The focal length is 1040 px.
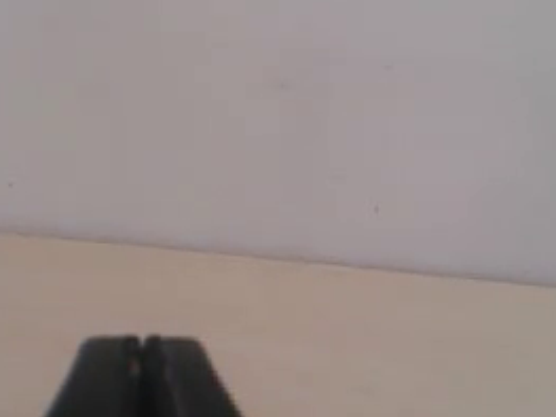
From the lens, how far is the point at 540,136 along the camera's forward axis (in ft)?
2.353

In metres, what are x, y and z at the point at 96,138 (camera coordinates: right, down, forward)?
(-0.120, -0.046, 0.679)

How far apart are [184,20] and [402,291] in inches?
9.02

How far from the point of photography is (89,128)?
2.215ft

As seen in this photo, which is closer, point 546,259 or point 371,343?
point 371,343

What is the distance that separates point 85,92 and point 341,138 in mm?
172

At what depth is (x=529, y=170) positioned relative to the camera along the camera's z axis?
2.392 ft

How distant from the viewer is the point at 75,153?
68.2 centimetres

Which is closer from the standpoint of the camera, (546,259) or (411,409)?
(411,409)

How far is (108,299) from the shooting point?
63.5 cm

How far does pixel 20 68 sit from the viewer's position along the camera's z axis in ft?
2.129

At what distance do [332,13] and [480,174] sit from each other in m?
0.157

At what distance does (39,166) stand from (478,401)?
1.016 feet

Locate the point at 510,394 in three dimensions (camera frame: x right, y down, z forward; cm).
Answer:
(12.7, 10.2, 61.2)

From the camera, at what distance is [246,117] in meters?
0.684

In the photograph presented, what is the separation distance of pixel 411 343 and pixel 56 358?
0.706ft

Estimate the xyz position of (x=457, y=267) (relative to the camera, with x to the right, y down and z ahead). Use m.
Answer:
(0.124, 0.041, 0.760)

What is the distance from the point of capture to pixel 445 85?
27.18 inches

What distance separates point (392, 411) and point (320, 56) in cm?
22.8

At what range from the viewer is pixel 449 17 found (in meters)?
0.668
